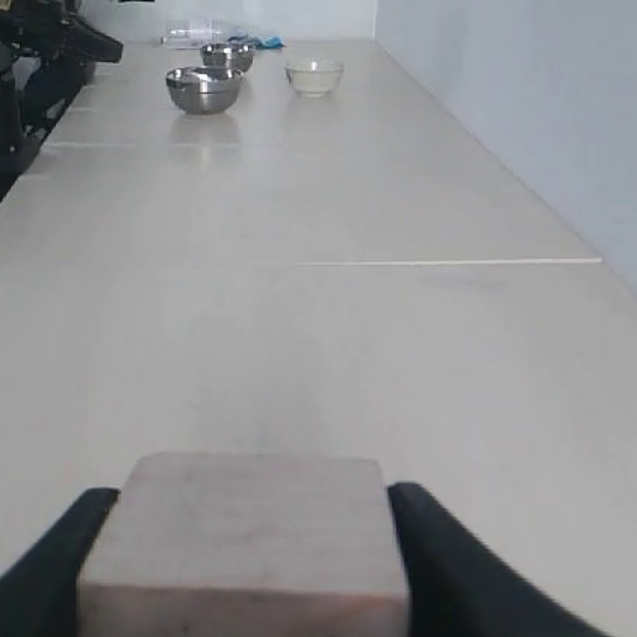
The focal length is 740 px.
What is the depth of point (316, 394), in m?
0.608
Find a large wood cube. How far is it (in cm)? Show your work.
Pixel: (242, 583)
Edges: (79, 590), (406, 590)
Apparent size = 406 - 79 = 327 px
True size ≈ 3.9 cm
Distance = focal length * true size / apparent size = 740 * 3.9 / 327 = 8.8 cm
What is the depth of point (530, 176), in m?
0.994
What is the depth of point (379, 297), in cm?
74.9
